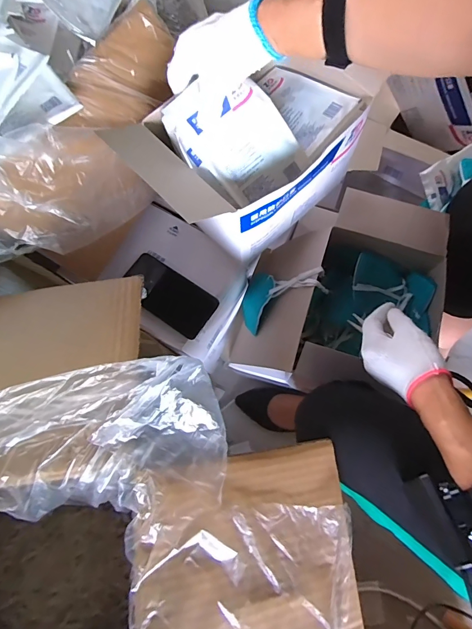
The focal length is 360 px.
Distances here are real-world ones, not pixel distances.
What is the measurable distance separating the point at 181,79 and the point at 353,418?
1.438 ft

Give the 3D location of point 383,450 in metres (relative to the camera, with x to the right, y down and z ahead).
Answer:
(0.154, 0.139, 0.378)

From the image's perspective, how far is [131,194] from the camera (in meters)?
0.561

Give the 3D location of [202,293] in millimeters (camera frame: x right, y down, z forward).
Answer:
(-52, -35, 575)

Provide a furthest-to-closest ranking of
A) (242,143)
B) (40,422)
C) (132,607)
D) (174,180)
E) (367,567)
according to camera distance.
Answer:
(367,567) > (242,143) > (174,180) > (40,422) > (132,607)

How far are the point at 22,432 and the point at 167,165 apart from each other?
0.317m

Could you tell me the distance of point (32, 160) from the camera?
0.413 m

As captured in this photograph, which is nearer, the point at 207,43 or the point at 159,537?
the point at 159,537

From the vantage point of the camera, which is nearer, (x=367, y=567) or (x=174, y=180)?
(x=174, y=180)

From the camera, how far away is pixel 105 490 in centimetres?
33.4

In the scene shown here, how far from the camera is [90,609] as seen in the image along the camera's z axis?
686mm

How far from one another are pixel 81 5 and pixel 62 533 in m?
0.889

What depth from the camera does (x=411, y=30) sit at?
10.15 inches

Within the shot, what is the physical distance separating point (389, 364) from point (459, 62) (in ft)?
0.931

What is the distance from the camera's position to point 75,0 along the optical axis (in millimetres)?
472

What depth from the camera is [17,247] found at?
0.457 metres

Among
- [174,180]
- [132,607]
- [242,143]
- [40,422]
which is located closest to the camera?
[132,607]

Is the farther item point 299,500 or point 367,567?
point 367,567

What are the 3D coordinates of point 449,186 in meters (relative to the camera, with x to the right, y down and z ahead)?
(0.486, -0.291, 0.770)

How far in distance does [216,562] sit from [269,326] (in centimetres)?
39.4

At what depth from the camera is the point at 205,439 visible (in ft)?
1.073

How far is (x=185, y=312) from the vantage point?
0.574m

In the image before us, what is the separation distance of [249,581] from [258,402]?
21.66 inches
